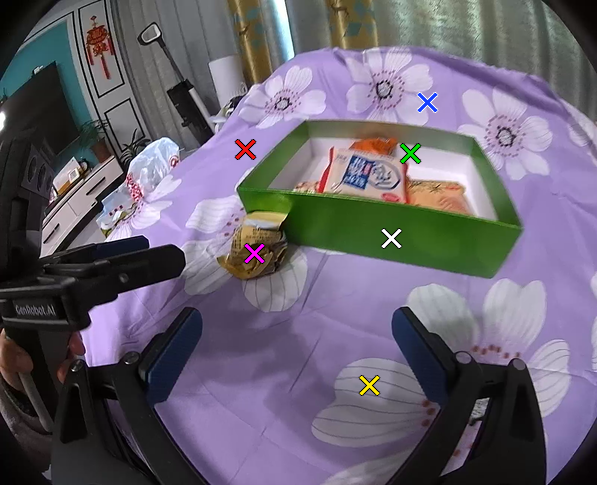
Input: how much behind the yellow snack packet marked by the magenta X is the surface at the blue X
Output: 17.0 centimetres
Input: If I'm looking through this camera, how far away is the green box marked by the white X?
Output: 18.7 centimetres
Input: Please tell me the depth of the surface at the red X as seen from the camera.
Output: 43.5 centimetres
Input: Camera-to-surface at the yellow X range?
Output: 13.6 centimetres
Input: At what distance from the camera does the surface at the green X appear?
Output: 30.1 centimetres
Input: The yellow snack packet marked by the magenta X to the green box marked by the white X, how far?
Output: 12.2 centimetres
